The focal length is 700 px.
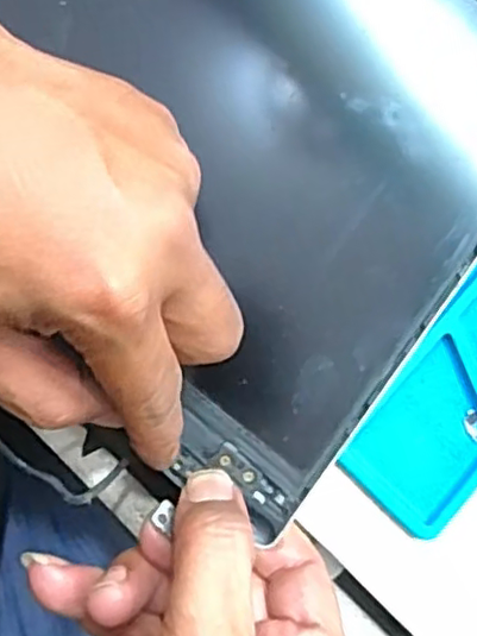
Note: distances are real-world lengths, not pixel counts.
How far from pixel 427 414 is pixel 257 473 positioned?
0.07 meters

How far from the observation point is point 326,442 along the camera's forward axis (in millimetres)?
273

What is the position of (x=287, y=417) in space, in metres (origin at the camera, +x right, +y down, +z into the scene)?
(0.018, 0.034, 0.273)

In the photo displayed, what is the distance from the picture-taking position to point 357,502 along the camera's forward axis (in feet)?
0.99

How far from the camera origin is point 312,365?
27.4 cm

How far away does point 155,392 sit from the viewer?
0.21 meters

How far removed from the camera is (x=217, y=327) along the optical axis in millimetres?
218

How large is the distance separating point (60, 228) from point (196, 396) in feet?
0.37

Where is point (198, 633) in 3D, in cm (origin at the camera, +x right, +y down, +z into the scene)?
(-1.1, 8.2, 21.2)

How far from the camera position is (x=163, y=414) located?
222mm

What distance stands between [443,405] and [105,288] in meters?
0.16

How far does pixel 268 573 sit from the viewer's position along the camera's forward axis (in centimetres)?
27.3

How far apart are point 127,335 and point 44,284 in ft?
0.08

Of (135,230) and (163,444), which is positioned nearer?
(135,230)

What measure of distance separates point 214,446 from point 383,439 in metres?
0.07

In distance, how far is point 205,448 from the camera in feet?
0.89

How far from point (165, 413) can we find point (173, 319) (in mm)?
30

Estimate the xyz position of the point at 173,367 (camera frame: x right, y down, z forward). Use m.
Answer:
(-0.020, 0.013, 0.218)

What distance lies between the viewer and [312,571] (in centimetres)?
27.0

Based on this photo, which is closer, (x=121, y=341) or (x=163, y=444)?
(x=121, y=341)
